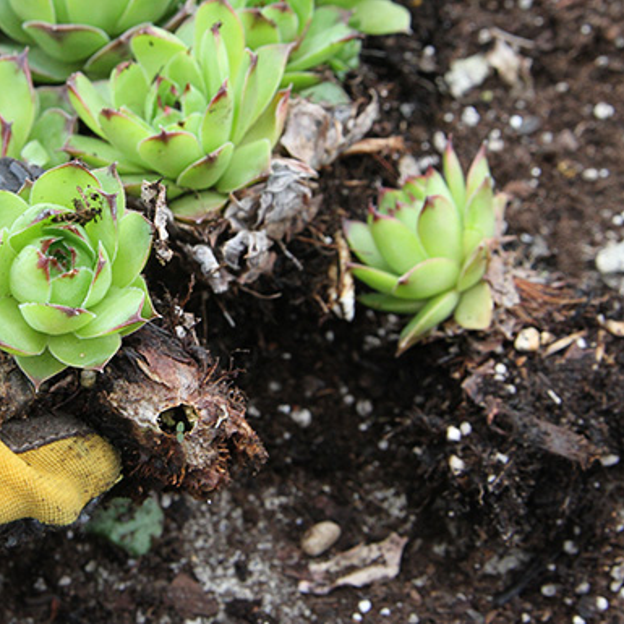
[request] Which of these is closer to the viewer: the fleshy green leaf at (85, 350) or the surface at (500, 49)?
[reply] The fleshy green leaf at (85, 350) is in front.
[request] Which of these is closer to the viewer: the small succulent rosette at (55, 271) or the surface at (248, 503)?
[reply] The small succulent rosette at (55, 271) is in front.
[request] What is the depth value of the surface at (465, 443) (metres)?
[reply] I'd estimate 0.321 m.
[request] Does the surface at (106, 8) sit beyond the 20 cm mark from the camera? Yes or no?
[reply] Yes
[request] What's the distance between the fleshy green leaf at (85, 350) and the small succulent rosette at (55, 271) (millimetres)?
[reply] Roughly 19 mm.
